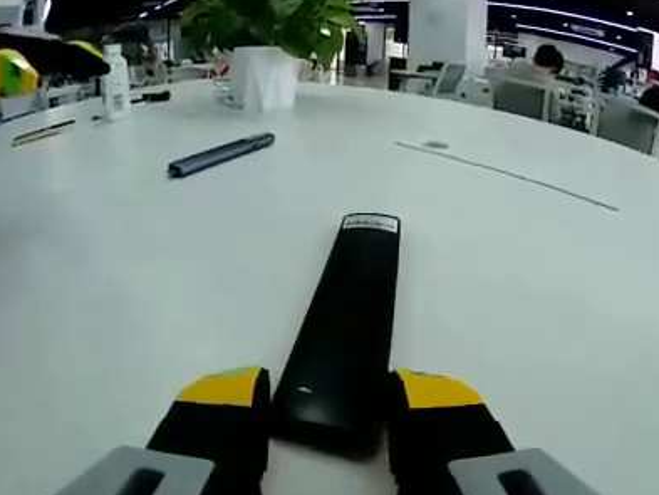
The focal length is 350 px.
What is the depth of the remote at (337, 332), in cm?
13.6
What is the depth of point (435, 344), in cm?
13.8
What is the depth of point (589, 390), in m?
0.102
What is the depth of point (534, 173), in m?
0.359
